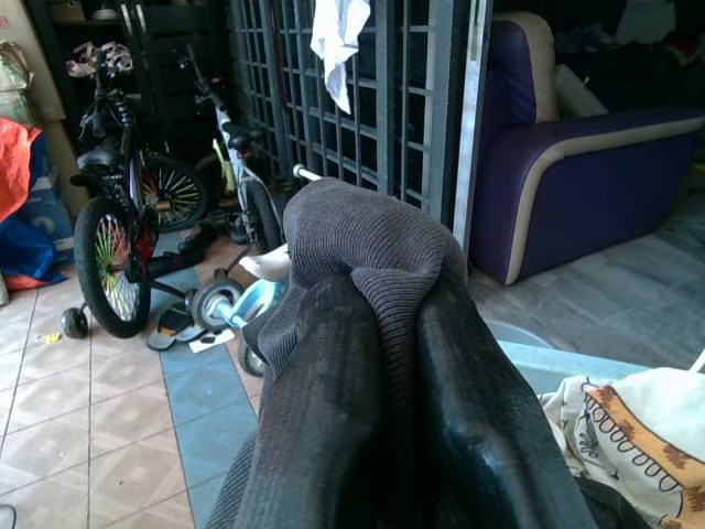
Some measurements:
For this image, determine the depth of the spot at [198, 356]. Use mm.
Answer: The spot at [198, 356] sits about 1331 millimeters away.
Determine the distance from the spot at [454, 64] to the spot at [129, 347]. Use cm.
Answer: Straight line: 122.3 centimeters.
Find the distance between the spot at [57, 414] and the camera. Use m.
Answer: I'd estimate 1.175 meters.
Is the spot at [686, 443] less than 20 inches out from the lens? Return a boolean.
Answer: True
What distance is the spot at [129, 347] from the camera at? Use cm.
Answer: 138.3 centimeters.
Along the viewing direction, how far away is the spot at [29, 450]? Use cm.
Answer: 109.0 centimeters.
